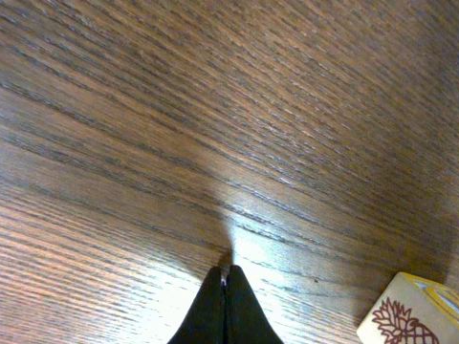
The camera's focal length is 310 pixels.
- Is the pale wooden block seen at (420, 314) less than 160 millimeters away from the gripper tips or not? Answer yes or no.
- Yes
